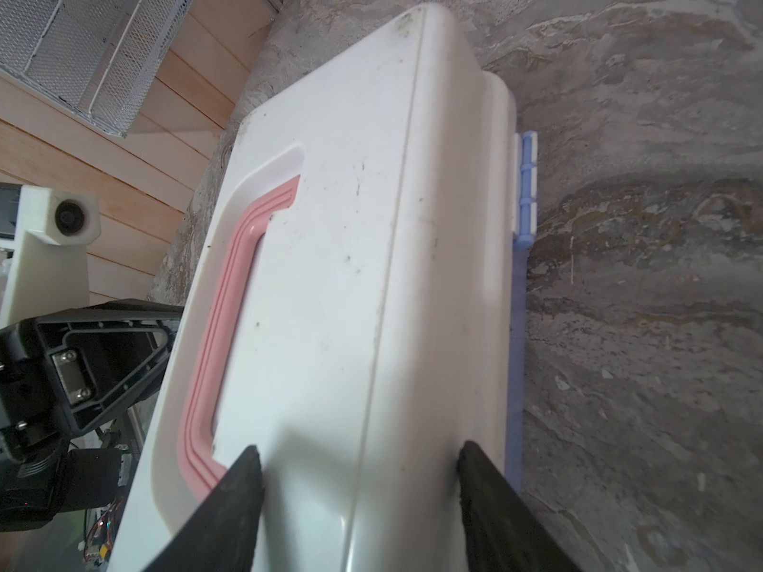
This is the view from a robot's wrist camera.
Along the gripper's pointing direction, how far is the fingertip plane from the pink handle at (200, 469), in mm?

around 18 mm

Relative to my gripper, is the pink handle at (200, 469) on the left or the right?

left

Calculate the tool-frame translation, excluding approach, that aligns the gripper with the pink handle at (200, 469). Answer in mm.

58 mm left, then 29 mm down

